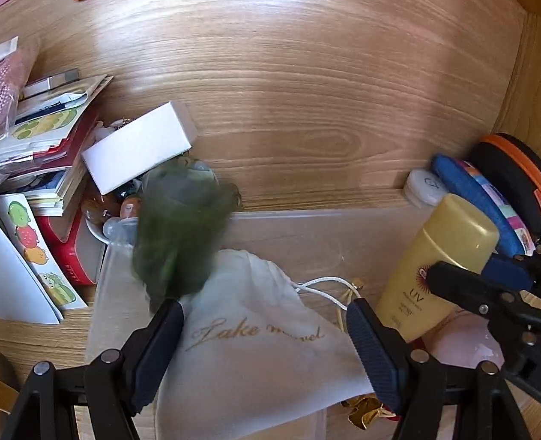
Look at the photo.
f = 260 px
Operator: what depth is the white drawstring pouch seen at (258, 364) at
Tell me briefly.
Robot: Maybe 8.4 centimeters.
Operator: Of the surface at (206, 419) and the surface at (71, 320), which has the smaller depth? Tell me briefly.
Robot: Looks like the surface at (206, 419).
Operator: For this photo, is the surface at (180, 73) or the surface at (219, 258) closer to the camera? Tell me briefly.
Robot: The surface at (219, 258), I think.
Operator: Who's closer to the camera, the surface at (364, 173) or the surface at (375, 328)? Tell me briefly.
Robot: The closer one is the surface at (375, 328).
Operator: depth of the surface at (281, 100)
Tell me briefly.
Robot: The surface at (281, 100) sits about 22.3 centimeters away.
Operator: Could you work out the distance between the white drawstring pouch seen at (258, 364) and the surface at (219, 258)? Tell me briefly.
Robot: I'd say 7.1 centimeters.
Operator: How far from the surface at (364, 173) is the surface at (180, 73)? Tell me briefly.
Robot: Roughly 23.1 centimeters.
